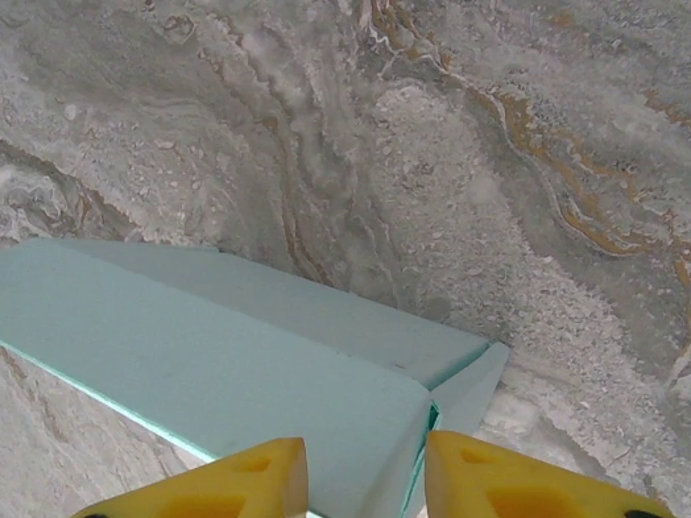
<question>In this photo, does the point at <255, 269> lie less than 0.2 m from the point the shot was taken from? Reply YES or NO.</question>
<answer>NO</answer>
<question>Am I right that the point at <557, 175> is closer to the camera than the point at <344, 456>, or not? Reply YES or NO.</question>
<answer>NO</answer>
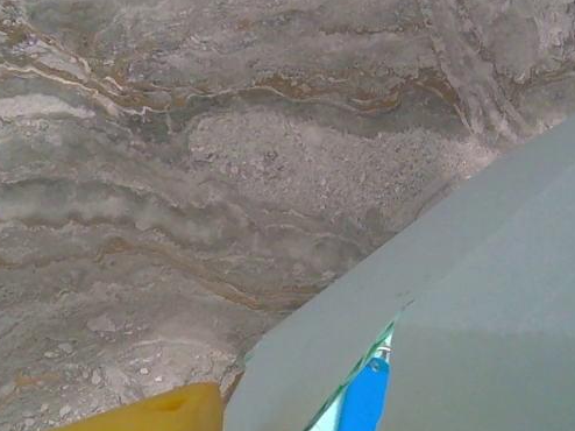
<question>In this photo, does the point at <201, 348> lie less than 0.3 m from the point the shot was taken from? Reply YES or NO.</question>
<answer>YES</answer>
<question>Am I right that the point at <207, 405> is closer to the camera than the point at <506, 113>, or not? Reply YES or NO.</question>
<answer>YES</answer>
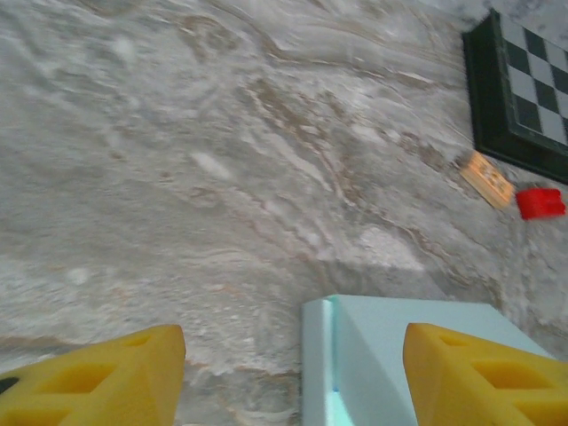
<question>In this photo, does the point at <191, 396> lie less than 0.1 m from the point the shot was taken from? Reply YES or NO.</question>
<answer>NO</answer>
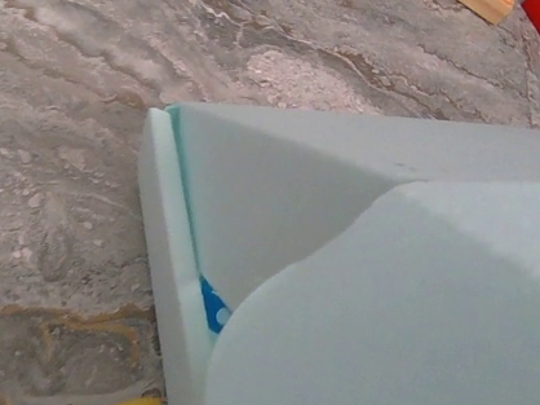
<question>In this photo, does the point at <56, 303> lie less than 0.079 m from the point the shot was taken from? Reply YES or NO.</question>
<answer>NO</answer>
